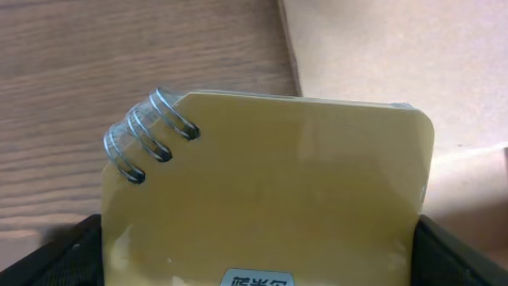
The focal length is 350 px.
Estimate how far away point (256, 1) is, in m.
0.30
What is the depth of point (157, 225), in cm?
8.3
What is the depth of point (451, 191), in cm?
32.2
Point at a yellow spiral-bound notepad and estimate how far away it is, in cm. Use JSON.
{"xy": [267, 217], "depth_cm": 8.3}
